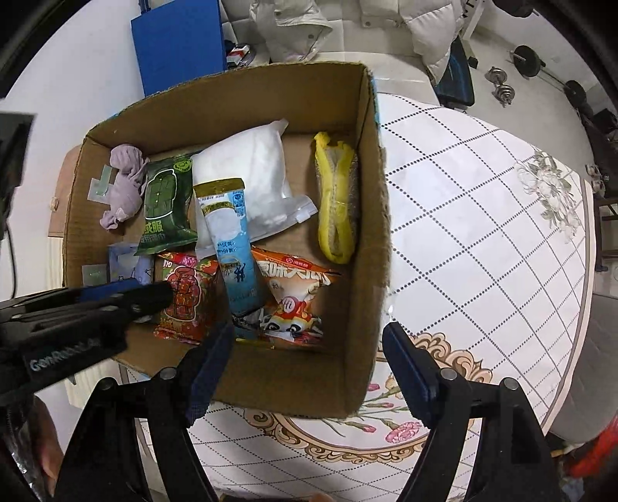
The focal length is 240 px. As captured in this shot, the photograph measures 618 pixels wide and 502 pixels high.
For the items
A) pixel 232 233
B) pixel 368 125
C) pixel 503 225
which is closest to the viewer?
pixel 368 125

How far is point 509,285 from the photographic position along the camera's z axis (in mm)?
197

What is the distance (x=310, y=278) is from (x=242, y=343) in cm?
9.9

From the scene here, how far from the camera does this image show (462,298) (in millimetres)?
206

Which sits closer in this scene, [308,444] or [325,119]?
[325,119]

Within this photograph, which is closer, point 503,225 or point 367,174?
point 367,174

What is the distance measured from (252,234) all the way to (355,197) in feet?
0.281

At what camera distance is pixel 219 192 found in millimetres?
156

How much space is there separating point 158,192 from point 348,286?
0.201 meters

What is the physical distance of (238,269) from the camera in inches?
6.90

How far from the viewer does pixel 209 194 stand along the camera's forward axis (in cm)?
15.7

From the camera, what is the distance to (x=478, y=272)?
0.203 m

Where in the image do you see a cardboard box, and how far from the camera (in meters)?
(370, 239), 0.147 meters

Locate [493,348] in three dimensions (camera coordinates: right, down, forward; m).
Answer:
(0.213, 0.103, 0.199)

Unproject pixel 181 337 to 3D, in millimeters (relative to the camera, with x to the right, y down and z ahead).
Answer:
(-127, 77, 202)

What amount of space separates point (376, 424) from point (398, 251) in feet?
0.645

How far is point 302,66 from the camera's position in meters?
0.123

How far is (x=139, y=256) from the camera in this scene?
0.210m
